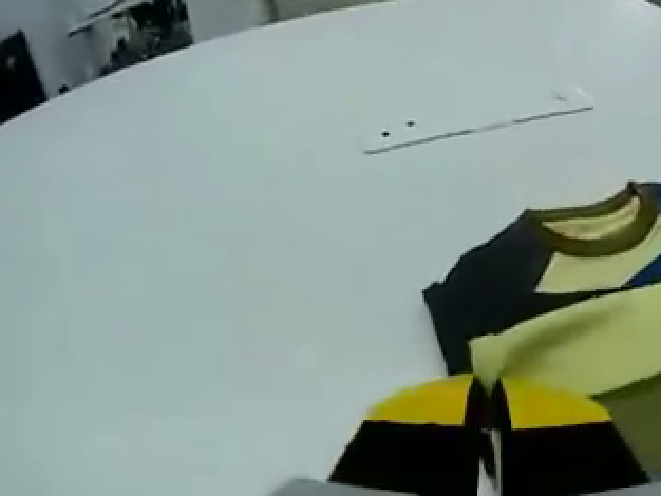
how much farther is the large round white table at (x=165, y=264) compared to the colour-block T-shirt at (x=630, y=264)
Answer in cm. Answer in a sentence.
Along the optical axis, the large round white table at (x=165, y=264) lies beyond the colour-block T-shirt at (x=630, y=264) by 14.4cm.
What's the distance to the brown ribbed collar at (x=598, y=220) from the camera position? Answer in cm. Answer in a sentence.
The brown ribbed collar at (x=598, y=220) lies at roughly 33.5cm from the camera.
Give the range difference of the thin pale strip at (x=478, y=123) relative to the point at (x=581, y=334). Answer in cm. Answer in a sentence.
Seen from the camera, the thin pale strip at (x=478, y=123) lies further off than the point at (x=581, y=334) by about 35.8cm.
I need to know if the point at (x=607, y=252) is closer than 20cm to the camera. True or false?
false
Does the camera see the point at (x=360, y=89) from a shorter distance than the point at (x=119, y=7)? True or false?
true
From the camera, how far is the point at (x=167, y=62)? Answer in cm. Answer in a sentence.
The z-distance from the camera to the point at (x=167, y=62) is 90.1cm.
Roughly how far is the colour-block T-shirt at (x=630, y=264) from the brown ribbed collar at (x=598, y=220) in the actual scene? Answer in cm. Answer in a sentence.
Measured point to point, the colour-block T-shirt at (x=630, y=264) and the brown ribbed collar at (x=598, y=220) are 5.7cm apart.
